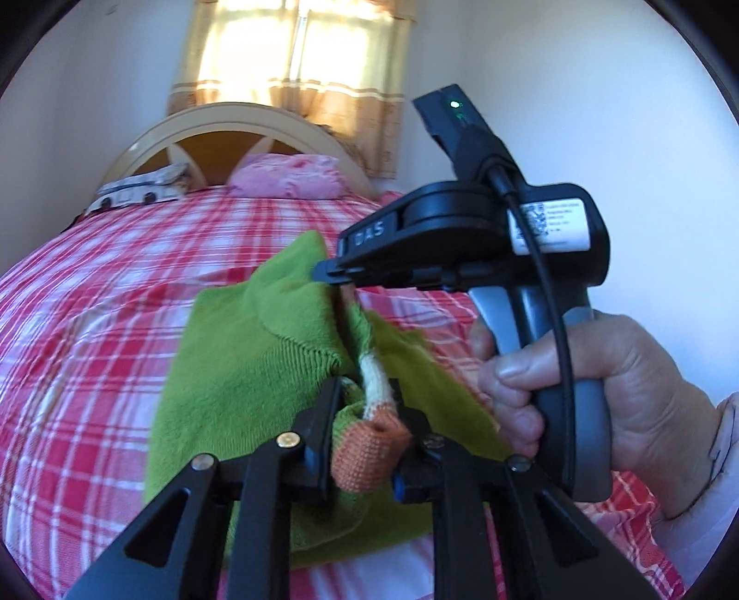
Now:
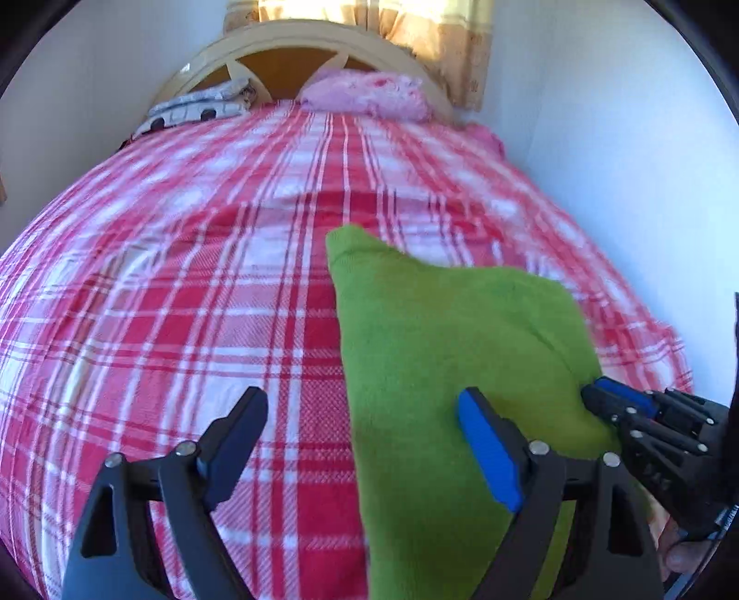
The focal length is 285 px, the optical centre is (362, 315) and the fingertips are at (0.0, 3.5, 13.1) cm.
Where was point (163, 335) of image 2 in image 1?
[113, 371]
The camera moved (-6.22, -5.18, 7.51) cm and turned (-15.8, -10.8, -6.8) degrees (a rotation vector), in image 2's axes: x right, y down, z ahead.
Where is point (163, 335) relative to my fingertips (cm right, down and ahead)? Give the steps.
In image 1: (113, 371)
Lens distortion: too large to triangulate
Depth ≈ 18.6 cm
Right of the camera ≈ -15.8 cm
Down from the camera ≈ 1.6 cm
From the fingertips = (right, down, depth) - fingertips = (-15.8, 1.6, 18.6) - (0.0, 3.5, 13.1) = (-15.8, -1.9, 5.5) cm
Would the fingertips close on that exact spot? no
